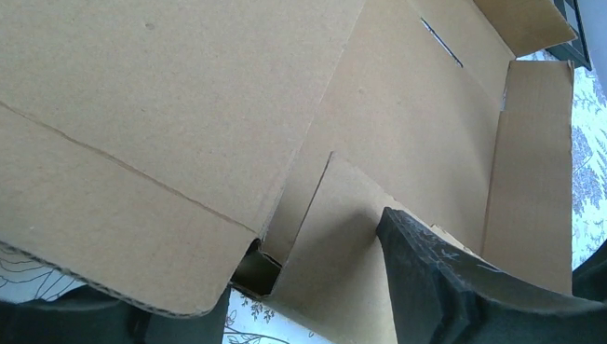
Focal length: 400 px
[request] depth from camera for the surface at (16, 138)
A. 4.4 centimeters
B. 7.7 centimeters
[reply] B.
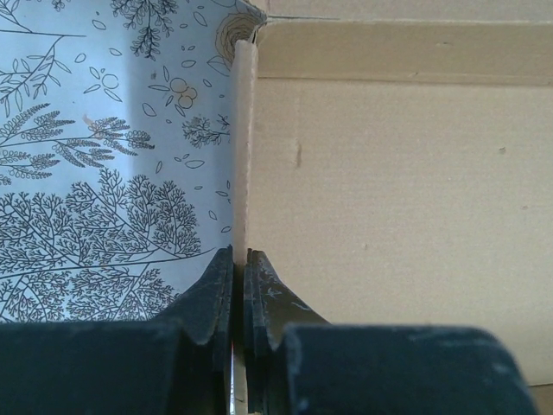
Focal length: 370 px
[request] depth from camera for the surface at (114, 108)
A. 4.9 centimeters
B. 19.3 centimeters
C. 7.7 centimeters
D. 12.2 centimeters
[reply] B.
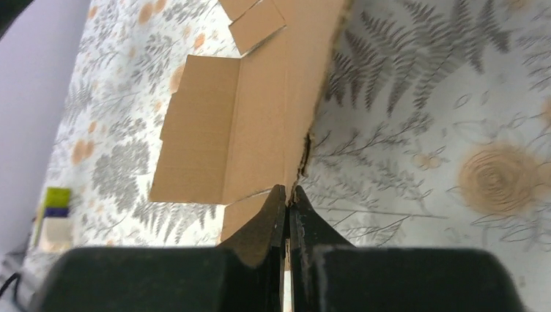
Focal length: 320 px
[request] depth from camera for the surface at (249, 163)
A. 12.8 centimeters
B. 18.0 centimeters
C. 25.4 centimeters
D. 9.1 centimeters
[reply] C.
